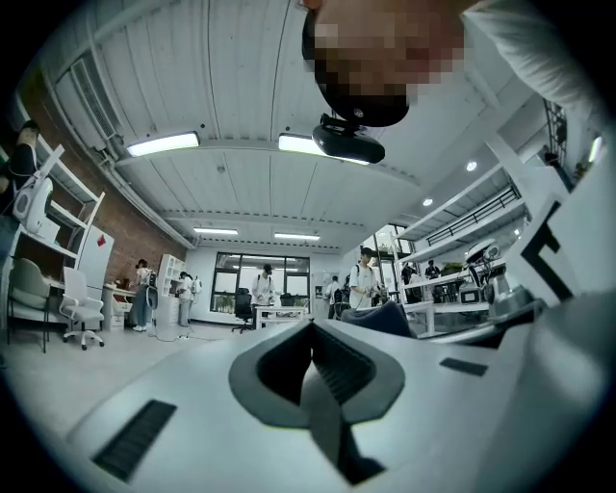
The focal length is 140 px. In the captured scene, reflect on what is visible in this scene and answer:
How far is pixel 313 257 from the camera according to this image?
17.159ft

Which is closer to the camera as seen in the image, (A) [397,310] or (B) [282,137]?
(A) [397,310]

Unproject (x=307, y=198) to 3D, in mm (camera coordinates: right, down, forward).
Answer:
(-24, -1022, 2972)

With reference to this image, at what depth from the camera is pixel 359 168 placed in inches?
79.34

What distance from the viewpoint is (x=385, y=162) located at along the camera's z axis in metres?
2.019

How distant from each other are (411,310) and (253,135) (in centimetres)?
298.6

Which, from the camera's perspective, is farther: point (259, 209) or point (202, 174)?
point (259, 209)

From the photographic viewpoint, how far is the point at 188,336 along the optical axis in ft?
7.247

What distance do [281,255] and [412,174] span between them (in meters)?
4.364

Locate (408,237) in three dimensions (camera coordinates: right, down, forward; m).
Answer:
(1.765, -0.174, 2.269)

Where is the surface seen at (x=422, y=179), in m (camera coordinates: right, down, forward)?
(2.174, -1.299, 2.219)

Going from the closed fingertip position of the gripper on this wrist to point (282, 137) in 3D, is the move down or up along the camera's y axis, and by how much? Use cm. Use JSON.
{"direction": "up", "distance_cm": 126.4}

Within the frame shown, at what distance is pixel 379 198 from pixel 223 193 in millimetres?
3312

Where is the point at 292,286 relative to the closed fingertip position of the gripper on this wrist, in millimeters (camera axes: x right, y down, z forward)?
(-566, 1277, 4672)

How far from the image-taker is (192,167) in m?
1.927

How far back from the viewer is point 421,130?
1.397 meters

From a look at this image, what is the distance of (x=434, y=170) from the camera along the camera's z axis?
1.979m

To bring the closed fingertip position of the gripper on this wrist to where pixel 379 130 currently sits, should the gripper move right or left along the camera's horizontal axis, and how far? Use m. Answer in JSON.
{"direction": "right", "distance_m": 0.953}

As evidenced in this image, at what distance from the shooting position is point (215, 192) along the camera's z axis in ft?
8.482

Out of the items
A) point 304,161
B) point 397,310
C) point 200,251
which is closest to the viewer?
point 397,310

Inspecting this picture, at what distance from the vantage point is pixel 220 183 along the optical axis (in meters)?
2.394

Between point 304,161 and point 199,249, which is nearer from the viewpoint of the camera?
point 304,161

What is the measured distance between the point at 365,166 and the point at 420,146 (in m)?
0.969

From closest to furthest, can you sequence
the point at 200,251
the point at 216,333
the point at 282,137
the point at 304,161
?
the point at 282,137
the point at 304,161
the point at 216,333
the point at 200,251

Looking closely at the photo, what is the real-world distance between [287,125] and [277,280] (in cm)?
426.8

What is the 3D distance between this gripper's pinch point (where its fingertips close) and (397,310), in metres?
0.072

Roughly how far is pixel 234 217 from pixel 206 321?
344.1 centimetres
